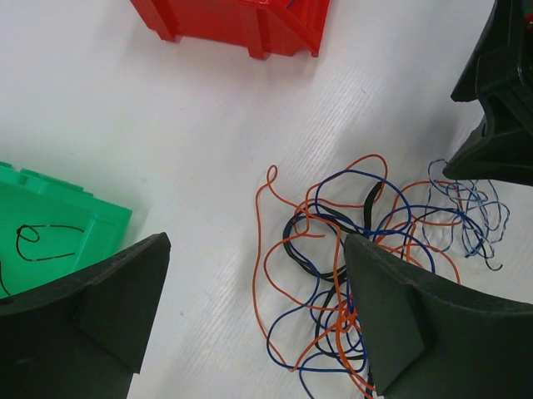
[request] Euclidean distance, fingertips → the glossy red plastic bin at (278, 27)? Reply in plain English.
[reply] My estimate: 19.2 cm.
